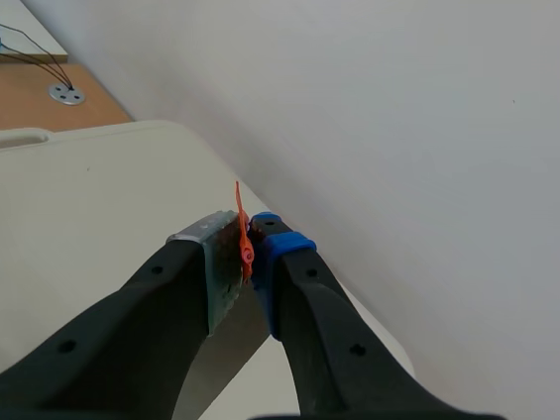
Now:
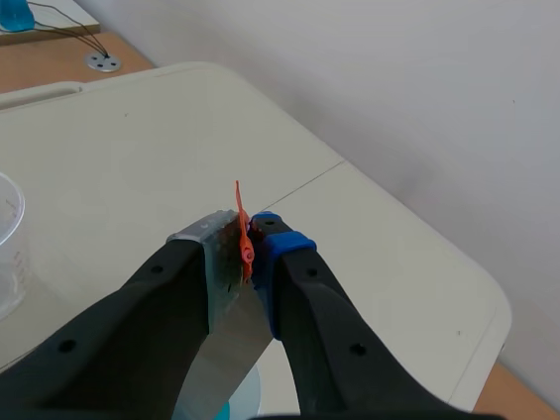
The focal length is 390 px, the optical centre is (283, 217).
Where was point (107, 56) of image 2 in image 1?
[71, 89]
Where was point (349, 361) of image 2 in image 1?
on the gripper
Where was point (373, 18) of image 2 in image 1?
[325, 105]
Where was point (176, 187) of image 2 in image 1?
[129, 245]
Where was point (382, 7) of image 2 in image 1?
[333, 98]
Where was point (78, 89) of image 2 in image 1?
[44, 138]
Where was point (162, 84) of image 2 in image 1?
[126, 140]
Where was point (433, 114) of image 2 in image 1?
[368, 195]
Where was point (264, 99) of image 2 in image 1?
[220, 163]
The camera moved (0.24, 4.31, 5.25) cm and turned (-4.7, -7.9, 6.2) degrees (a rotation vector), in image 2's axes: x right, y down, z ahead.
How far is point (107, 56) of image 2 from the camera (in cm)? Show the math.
In image 1: (71, 89)
Lens distortion: small
Without the rotation = (71, 89) rotated by (4.7, 7.9, -6.2) degrees = (118, 82)
Disparity in y = 82 - 56 = 26 px
Pixels from centre = 82 - 217 = -135 px
Depth = (focal length * move down - pixels from centre * move ahead) / disparity = (390 * 4.31 - (-135) * 5.25) / 26 = (1680.9 - (-708.75)) / 26 = 2389.65 / 26 = 91.9 cm
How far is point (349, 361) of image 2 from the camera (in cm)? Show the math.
In image 1: it moves with the camera, so can't triangulate
Estimated depth ≈ 6.2 cm
